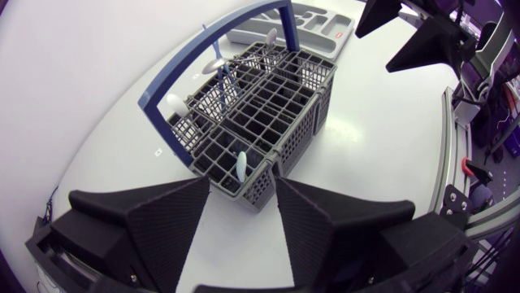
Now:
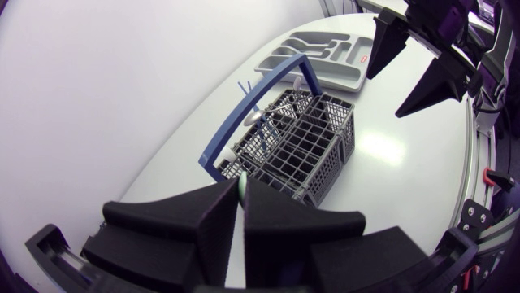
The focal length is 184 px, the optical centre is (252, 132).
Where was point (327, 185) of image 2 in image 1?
[297, 154]
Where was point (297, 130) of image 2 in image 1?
[268, 84]
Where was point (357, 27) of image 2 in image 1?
[335, 6]
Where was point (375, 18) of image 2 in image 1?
out of view
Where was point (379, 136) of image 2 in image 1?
[353, 109]
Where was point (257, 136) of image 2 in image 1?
[216, 89]
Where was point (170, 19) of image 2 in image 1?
out of view
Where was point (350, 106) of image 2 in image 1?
[332, 66]
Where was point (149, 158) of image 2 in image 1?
[96, 123]
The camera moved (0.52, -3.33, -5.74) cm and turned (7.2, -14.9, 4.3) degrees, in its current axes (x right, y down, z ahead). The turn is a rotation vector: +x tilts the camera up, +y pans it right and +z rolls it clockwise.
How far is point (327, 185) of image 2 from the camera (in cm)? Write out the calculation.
Same point in image 1: (297, 154)
Lens distortion: too large to triangulate
Depth by eye: about 28.5 cm
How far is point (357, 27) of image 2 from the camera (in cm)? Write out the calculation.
Same point in image 1: (335, 6)
Lens distortion: too large to triangulate
Depth by eye: about 59.9 cm
